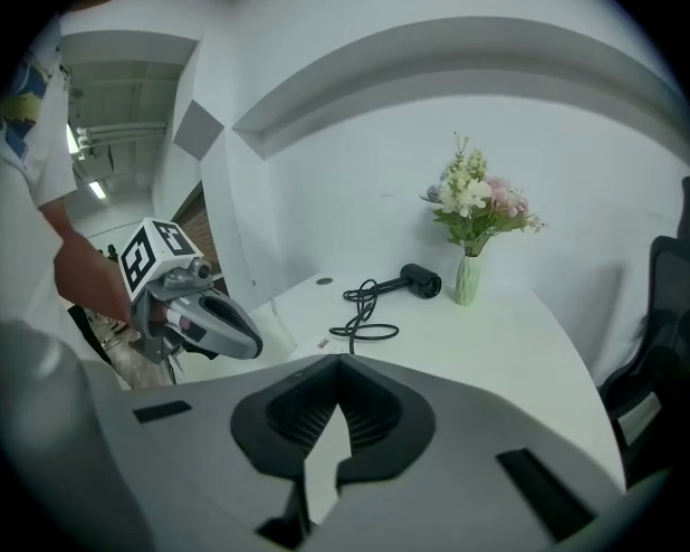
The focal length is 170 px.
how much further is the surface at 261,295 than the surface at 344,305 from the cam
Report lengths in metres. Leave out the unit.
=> 0.336
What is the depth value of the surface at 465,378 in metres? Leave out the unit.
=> 0.209
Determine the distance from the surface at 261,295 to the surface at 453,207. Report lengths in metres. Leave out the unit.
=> 0.855
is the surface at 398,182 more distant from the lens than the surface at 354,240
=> no
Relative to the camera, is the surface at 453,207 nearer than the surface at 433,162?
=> yes
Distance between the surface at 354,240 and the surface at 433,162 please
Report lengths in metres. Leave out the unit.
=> 0.373
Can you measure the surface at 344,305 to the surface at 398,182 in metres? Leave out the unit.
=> 0.413
